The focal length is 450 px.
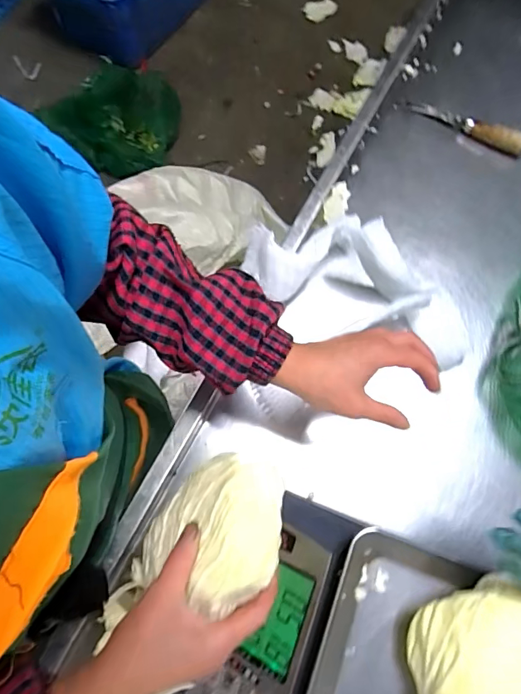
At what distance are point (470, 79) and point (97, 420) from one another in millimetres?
766

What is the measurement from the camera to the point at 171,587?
340 mm

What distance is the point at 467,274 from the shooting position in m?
0.63

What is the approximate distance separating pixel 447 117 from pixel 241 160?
854 millimetres

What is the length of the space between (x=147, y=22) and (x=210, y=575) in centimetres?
162.3

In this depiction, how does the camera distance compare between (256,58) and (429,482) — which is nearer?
(429,482)

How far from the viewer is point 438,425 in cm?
58.7

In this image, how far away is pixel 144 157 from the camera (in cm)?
139.6

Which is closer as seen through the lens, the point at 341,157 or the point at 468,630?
the point at 468,630

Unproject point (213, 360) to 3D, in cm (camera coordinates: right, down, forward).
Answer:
(-3.8, 1.0, 35.8)

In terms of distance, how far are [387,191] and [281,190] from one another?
0.80 m

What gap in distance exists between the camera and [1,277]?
17.0 cm

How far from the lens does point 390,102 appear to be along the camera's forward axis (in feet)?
2.27

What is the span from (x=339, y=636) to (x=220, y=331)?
28.7cm

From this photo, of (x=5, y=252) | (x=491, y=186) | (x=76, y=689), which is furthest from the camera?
(x=491, y=186)

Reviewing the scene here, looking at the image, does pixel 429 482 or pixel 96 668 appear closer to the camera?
pixel 96 668

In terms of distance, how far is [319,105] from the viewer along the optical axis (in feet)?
4.89

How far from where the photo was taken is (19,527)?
0.736 feet

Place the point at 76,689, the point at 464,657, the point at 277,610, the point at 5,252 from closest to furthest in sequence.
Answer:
the point at 5,252 → the point at 76,689 → the point at 464,657 → the point at 277,610

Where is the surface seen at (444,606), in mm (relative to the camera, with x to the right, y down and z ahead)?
(147, 207, 361)

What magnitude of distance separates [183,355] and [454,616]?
0.29 m

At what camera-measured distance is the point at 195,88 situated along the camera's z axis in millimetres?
1415

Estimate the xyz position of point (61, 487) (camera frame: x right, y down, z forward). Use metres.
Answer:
(-0.107, 0.076, 0.242)
